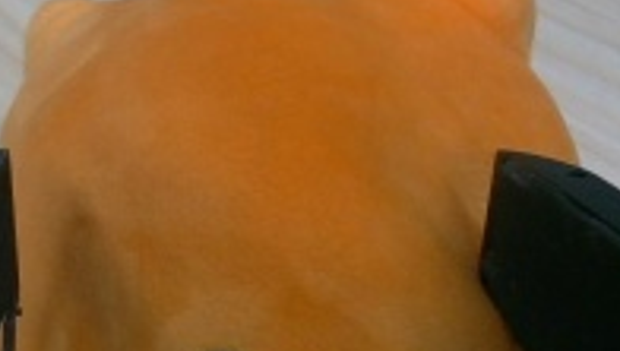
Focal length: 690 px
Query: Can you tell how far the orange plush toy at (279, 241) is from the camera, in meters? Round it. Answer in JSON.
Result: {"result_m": 0.09}
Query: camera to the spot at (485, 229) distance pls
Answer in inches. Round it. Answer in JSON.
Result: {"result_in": 4}
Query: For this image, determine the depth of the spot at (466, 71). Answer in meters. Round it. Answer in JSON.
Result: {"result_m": 0.13}
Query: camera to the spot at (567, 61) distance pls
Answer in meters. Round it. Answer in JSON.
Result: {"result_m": 0.23}
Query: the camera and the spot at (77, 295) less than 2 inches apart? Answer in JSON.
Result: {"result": false}
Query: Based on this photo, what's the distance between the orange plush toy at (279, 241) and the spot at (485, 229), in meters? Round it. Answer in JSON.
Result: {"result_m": 0.03}
